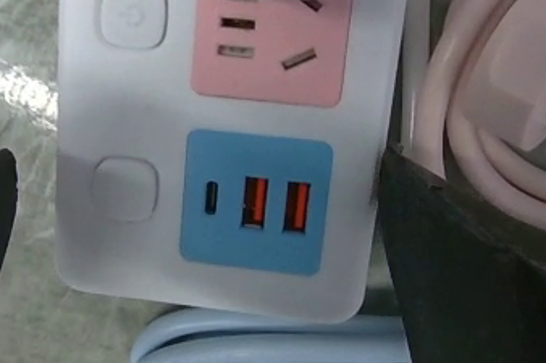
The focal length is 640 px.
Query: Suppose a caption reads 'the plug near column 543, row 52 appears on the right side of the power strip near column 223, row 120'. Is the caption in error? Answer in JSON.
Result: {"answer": "no"}
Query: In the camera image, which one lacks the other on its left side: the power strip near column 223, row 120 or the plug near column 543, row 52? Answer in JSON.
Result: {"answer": "the power strip"}
